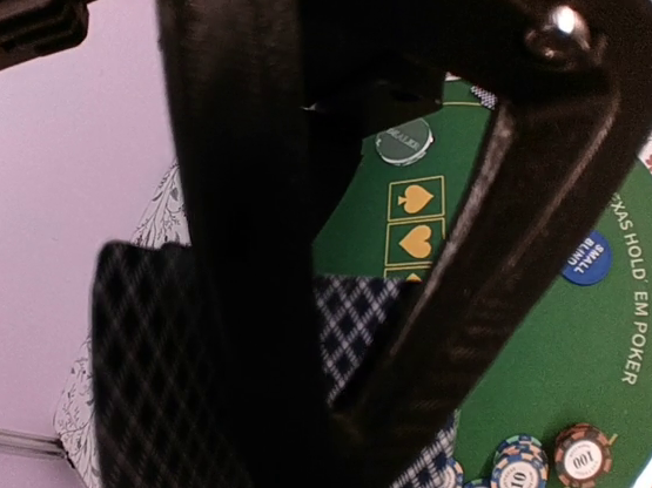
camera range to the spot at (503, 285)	0.045 metres
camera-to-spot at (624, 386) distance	0.225 metres
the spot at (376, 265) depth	0.368 metres
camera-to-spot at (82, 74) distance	0.465 metres
